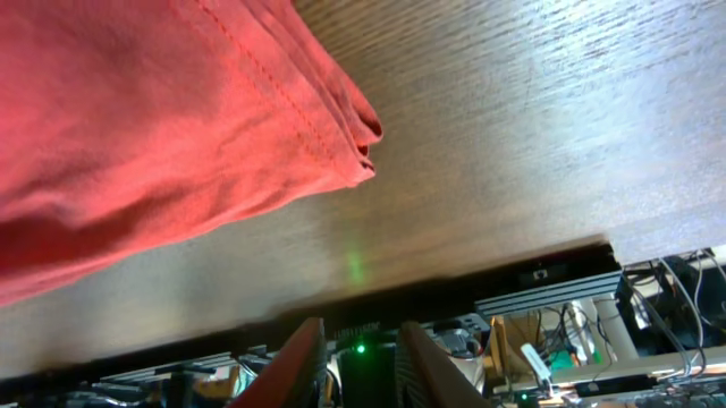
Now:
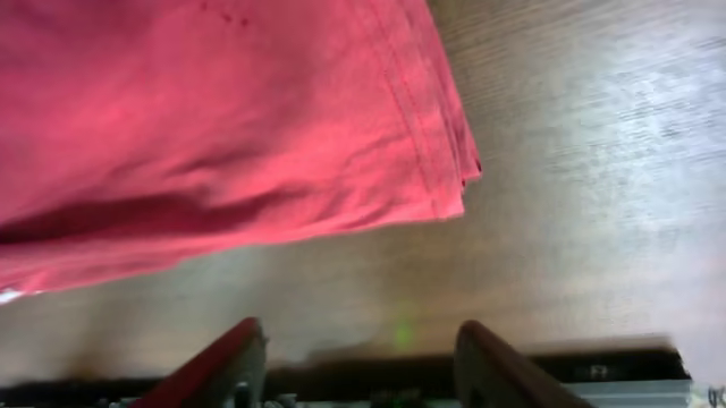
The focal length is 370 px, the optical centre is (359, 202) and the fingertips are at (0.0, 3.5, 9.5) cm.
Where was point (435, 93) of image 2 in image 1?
[291, 58]
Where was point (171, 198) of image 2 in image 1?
[28, 223]
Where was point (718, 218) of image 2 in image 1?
[647, 132]
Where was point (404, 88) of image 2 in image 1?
[250, 61]
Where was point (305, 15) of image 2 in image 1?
out of view
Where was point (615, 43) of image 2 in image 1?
out of view
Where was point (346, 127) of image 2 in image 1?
[196, 117]
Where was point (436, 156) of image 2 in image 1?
[319, 131]
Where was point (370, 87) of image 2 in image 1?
[206, 67]
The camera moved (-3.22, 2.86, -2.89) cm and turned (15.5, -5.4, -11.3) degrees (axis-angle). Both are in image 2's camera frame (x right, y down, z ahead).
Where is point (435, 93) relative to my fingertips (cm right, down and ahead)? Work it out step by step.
Same point in image 1: (291, 58)
Lens distortion: small
Corrected for the turn = (291, 58) rotated by (-15.5, 5.4, 11.3) degrees = (348, 159)
Parallax in x = 348 - 435 = -87 px
Pixels from centre = 348 - 359 = -11 px
Depth = (focal length · move right - pixels from centre · move ahead) / parallax = (370 · (-3.22) - (-11) · (-2.89)) / (-87) = (-1191.4 - 31.79) / (-87) = -1223.19 / (-87) = 14.1 cm
Right of the camera = (x - centre x) · depth / focal length = (435 - 359) · 14.1 / 370 = 2.9 cm
Down from the camera = (y - centre y) · depth / focal length = (93 - 202) · 14.1 / 370 = -4.2 cm
Offset = (right, down, depth) - fingertips = (2.9, -4.2, 14.1) - (0.0, 3.5, 9.5) = (2.9, -7.7, 4.6) cm
Between the fingers? no
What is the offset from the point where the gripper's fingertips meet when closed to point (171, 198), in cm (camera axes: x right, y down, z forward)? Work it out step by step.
Same point in image 1: (28, 223)
Lens distortion: small
Corrected for the turn = (28, 223) rotated by (-15.5, 5.4, 11.3) degrees = (71, 261)
Parallax in x = 71 - 171 = -100 px
Pixels from centre = 71 - 359 = -288 px
Depth = (focal length · move right - pixels from centre · move ahead) / parallax = (370 · (-3.22) - (-288) · (-2.89)) / (-100) = (-1191.4 - 832.32) / (-100) = -2023.72 / (-100) = 20.2 cm
Right of the camera = (x - centre x) · depth / focal length = (171 - 359) · 20.2 / 370 = -10.3 cm
Down from the camera = (y - centre y) · depth / focal length = (198 - 202) · 20.2 / 370 = -0.2 cm
Offset = (right, down, depth) - fingertips = (-10.3, -0.2, 20.2) - (0.0, 3.5, 9.5) = (-10.3, -3.7, 10.7) cm
Between the fingers? no
